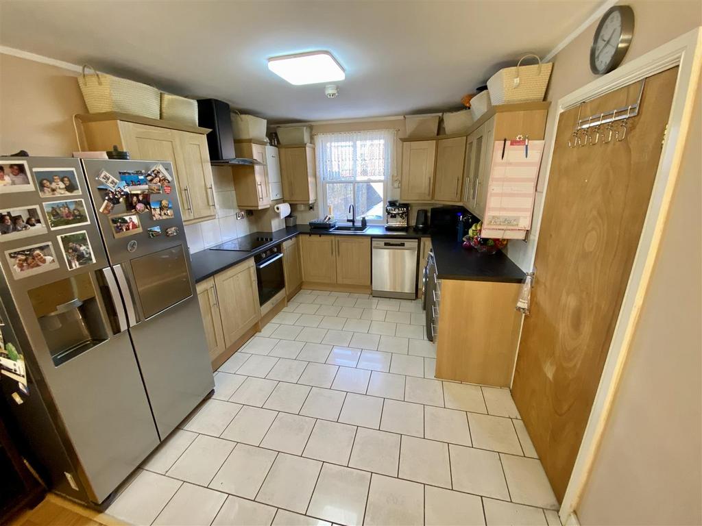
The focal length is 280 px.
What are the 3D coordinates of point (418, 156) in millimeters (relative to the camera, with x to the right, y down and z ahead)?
(856, -1351, 3521)

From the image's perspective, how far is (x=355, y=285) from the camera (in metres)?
4.00

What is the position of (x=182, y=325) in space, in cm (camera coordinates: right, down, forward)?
(-111, 41, 183)

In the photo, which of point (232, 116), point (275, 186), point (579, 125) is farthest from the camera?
point (275, 186)

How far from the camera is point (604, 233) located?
1.15m

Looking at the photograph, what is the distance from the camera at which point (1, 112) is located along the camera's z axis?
1.52 m

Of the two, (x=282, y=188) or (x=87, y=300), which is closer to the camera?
(x=87, y=300)

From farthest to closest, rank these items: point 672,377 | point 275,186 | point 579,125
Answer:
point 275,186 > point 579,125 > point 672,377

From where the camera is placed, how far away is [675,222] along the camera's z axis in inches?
33.4

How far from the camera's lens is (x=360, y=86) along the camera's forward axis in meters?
2.42

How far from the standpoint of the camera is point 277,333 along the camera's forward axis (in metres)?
3.03

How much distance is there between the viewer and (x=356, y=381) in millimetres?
2301

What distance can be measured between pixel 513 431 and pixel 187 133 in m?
3.25

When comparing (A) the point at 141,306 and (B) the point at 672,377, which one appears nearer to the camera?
(B) the point at 672,377

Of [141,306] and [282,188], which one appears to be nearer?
[141,306]

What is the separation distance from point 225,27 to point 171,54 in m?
0.55

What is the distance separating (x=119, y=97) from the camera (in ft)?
5.84

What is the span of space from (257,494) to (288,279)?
8.09 ft

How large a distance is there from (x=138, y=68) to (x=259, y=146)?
1.43 meters

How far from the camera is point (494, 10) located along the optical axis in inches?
52.4

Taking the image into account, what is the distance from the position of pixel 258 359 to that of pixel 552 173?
2.67m

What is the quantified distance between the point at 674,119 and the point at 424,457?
1.87 m

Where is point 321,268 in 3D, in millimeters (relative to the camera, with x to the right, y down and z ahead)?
(-419, 74, 3994)
